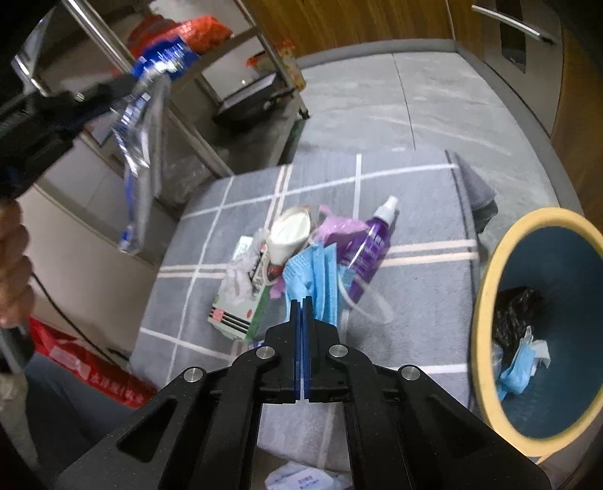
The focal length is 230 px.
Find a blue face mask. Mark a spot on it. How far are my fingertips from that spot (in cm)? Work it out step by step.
Where the fingertips would meet: at (304, 312), depth ≈ 12.9 cm
Blue face mask: at (311, 273), depth ≈ 14.0 cm
Ahead = object depth - fingertip depth = 14.0 - 12.9 = 1.1 cm
Right of the fingertips ≈ 0.4 cm
Down from the fingertips ≈ -2.2 cm
Distance = √(ahead² + right² + down²) = √(1.1² + 0.4² + (-2.2)²) = 2.5 cm
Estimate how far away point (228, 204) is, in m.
0.396
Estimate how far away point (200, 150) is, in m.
0.402
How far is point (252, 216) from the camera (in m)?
0.354
